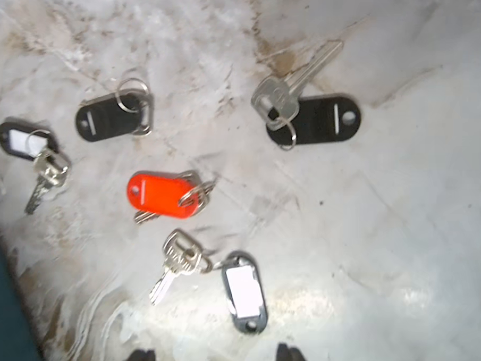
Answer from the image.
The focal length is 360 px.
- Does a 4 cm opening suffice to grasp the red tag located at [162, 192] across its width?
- yes
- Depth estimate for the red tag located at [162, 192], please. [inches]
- Around 8.7 in.
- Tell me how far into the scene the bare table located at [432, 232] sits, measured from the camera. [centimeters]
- Close to 18.3 cm.
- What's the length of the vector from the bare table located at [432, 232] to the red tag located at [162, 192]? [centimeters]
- approx 15.0 cm
